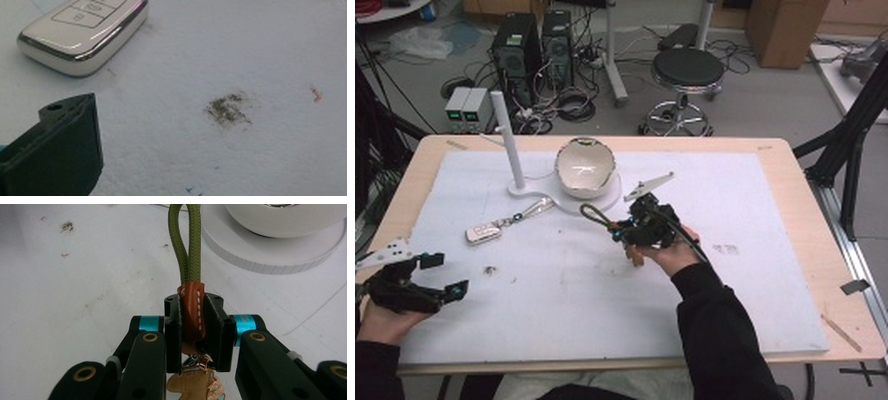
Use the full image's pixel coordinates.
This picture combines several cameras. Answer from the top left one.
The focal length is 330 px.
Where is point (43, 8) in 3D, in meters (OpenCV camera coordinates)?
(-0.076, -0.054, 0.205)

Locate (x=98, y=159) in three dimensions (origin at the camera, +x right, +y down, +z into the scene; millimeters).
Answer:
(-21, 17, 96)

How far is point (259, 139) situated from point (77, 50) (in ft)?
0.327

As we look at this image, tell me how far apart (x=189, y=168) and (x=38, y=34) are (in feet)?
0.324

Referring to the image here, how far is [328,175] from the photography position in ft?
0.489

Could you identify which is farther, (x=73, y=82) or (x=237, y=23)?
(x=237, y=23)

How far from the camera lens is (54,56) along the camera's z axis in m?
0.166

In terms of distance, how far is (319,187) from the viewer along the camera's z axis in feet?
0.475

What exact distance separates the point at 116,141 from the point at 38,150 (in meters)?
0.085

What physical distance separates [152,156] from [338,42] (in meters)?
0.154

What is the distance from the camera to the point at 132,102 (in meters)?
0.167

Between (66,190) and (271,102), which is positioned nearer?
(66,190)

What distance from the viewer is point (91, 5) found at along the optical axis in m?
0.186

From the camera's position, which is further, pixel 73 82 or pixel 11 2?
pixel 11 2

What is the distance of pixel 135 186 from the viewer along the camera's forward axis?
141mm

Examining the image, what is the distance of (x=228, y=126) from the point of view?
6.40 inches

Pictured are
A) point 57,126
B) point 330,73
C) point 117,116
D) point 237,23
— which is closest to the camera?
point 57,126

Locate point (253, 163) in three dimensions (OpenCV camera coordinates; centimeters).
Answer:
(3.8, 3.1, 15.1)

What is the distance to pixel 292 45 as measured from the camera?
0.674 feet

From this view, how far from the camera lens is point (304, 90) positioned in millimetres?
182

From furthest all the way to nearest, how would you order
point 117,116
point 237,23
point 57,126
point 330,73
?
point 237,23 > point 330,73 > point 117,116 > point 57,126

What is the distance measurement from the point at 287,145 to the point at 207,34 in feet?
0.283

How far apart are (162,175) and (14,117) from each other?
0.235ft
